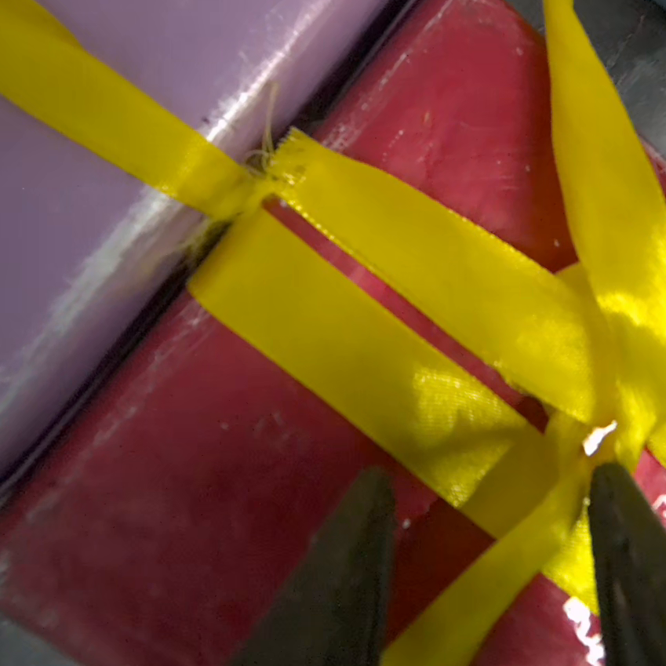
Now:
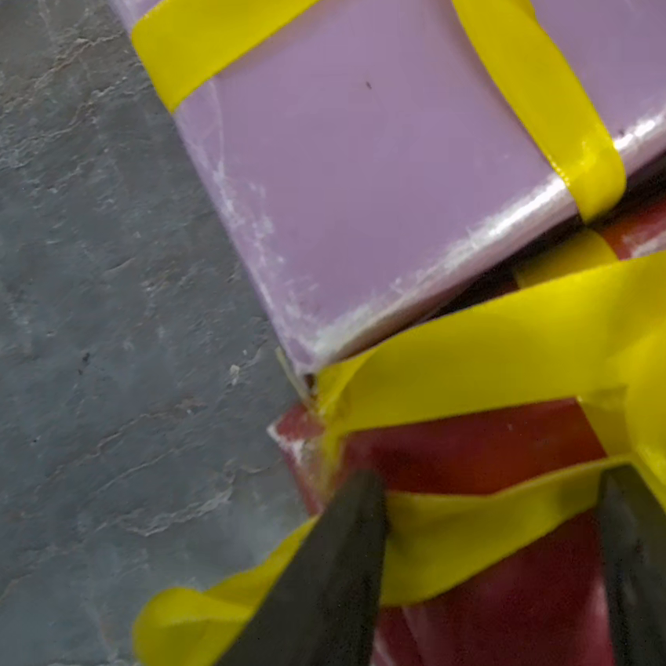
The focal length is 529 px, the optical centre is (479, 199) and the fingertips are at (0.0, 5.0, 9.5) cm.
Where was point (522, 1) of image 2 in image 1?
[46, 22]
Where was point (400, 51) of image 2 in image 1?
out of view
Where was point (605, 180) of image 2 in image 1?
[216, 176]
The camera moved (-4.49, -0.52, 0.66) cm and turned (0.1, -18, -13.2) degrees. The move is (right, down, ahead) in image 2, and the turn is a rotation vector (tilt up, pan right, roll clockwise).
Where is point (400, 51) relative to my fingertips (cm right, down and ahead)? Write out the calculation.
Match in image 1: out of view, so can't triangulate
Depth ≈ 10.0 cm
Right of the camera ≈ -1.5 cm
Down from the camera ≈ -2.6 cm
From the fingertips = (right, down, depth) - fingertips = (-1.5, -2.6, 10.0) - (0.0, 5.0, 9.5) = (-1.5, -7.6, 0.5) cm
If I closed now, would that point be between the fingertips? no
